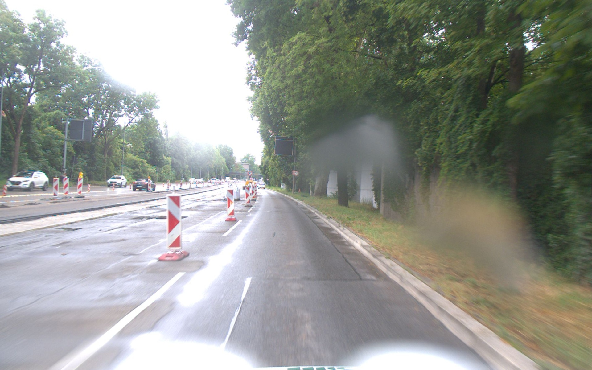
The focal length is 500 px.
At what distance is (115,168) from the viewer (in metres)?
78.4

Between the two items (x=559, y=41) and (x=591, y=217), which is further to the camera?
(x=591, y=217)

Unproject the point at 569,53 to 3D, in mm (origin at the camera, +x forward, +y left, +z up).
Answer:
(6560, -3547, 1613)

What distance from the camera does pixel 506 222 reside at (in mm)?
13295

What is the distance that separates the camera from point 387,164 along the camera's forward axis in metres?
25.3

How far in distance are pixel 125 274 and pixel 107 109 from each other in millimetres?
67065

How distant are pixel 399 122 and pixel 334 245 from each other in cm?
853

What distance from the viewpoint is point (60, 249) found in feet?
35.5

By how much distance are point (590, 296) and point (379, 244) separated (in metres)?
5.57

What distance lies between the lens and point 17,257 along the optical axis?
32.0 feet

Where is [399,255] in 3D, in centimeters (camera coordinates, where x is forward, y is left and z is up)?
(989, -195, -139)

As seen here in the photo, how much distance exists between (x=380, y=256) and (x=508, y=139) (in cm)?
613

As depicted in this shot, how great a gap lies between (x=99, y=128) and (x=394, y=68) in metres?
56.3

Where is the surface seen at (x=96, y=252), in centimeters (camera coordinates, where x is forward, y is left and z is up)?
(1066, 437, -143)

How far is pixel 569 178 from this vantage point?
7.67m

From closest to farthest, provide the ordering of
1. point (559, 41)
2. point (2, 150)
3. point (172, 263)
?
point (559, 41) → point (172, 263) → point (2, 150)

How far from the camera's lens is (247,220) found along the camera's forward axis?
67.5 feet

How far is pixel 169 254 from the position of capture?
9888mm

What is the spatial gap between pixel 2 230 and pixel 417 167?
590 inches

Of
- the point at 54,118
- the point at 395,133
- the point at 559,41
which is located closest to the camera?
the point at 559,41

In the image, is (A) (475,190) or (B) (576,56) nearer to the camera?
(B) (576,56)

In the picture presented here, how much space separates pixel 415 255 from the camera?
9414 mm

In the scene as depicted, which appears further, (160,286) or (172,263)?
(172,263)
